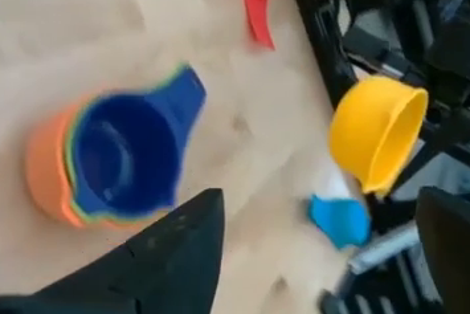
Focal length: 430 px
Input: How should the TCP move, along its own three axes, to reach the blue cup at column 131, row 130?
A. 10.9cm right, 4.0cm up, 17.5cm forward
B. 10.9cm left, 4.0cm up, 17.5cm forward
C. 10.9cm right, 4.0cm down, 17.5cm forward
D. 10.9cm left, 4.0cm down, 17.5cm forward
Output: D.
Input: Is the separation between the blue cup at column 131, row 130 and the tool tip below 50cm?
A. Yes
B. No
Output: A.
